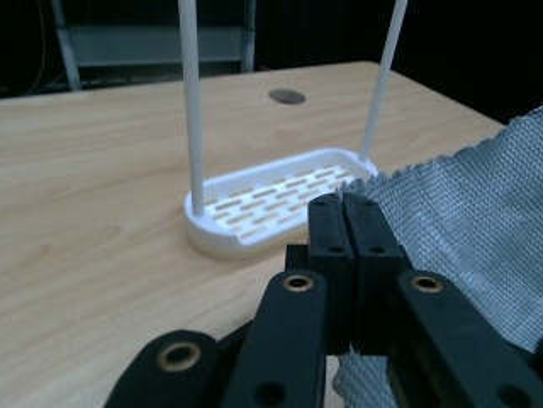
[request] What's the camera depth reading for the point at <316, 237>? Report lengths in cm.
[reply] About 8 cm
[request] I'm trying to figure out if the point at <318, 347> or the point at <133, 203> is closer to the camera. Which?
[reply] The point at <318, 347>
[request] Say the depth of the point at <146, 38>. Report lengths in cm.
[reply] About 151 cm
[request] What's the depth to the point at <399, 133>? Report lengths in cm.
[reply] About 44 cm
